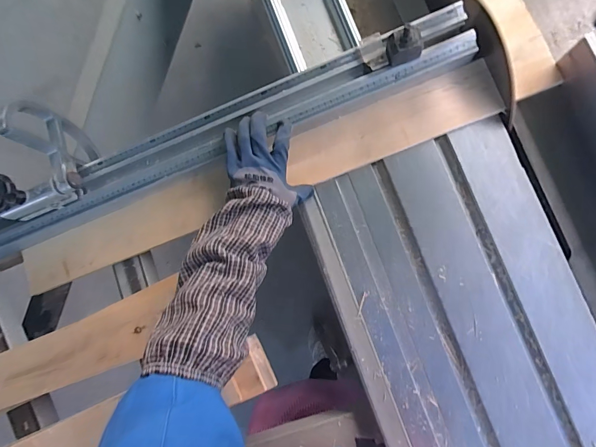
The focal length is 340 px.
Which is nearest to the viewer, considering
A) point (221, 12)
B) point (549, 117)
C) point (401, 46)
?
point (401, 46)

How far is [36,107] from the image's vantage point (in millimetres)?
571

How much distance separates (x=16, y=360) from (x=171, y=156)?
0.431 metres

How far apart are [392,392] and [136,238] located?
1.656ft

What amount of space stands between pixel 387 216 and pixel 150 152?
0.408 metres

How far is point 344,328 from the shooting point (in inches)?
21.56

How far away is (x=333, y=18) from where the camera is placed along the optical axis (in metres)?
0.690

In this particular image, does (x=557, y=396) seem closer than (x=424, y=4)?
Yes

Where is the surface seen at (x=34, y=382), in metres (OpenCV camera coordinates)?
(-0.440, 0.266, 0.567)

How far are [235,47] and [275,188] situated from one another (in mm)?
1374

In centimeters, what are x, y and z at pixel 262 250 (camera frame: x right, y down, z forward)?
(-4.8, 3.6, 45.9)

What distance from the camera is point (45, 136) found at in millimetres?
571

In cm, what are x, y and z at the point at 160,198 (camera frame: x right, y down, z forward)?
(-23.6, -4.3, 58.2)

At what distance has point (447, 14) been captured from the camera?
1.646ft

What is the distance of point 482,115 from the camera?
1.750ft

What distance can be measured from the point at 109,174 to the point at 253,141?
0.262 meters

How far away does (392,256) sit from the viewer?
0.549 meters

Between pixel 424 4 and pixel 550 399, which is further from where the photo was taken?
pixel 424 4

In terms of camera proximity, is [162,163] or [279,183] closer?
[279,183]

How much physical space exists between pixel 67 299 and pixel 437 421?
1.085m

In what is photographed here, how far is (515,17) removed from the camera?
52.6 centimetres

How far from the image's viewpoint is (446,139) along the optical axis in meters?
0.550

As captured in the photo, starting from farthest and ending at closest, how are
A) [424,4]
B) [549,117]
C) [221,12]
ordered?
1. [221,12]
2. [424,4]
3. [549,117]
